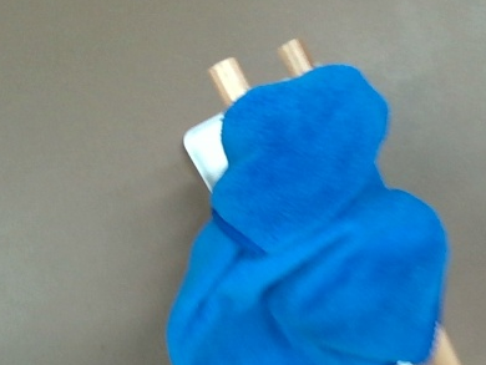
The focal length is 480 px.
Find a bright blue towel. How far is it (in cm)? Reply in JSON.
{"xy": [314, 278], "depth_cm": 22.9}
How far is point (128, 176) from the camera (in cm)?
34.9
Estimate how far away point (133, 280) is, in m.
0.355
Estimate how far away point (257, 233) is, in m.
0.211
